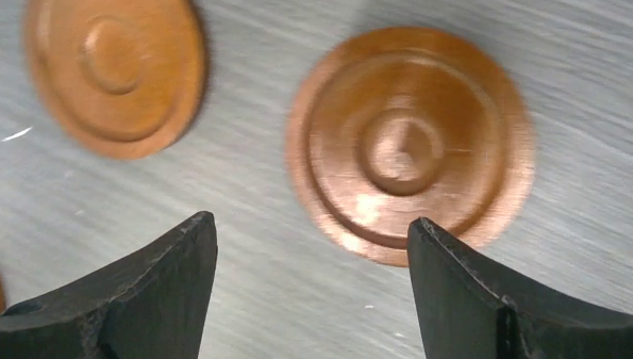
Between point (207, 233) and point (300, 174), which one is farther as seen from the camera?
point (300, 174)

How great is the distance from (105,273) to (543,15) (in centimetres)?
17.8

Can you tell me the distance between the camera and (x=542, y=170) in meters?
0.197

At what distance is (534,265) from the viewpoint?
0.689 feet

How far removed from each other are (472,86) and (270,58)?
0.307 ft

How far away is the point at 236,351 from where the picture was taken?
0.923 ft

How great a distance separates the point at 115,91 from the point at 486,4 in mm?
188

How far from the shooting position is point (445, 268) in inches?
4.13

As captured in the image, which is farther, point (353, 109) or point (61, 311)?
point (353, 109)

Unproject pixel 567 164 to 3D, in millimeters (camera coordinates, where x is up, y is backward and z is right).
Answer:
(6, -192, 106)

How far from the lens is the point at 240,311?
27.1 centimetres

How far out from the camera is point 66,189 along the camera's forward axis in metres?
0.284

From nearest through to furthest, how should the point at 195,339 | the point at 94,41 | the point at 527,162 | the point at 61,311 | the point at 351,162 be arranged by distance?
the point at 61,311 → the point at 195,339 → the point at 527,162 → the point at 351,162 → the point at 94,41

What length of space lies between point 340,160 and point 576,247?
11.1 centimetres

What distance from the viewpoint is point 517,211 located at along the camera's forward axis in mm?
205

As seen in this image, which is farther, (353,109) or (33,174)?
(33,174)

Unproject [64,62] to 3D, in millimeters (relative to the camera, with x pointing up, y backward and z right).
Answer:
(63, -246, -136)

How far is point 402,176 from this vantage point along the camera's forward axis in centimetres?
21.1

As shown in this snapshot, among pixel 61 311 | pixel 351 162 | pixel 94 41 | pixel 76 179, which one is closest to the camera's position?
pixel 61 311

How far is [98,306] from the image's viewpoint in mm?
76

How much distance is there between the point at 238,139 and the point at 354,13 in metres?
0.085

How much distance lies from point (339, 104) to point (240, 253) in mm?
104

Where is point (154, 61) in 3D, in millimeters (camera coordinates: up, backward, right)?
(60, -230, -81)
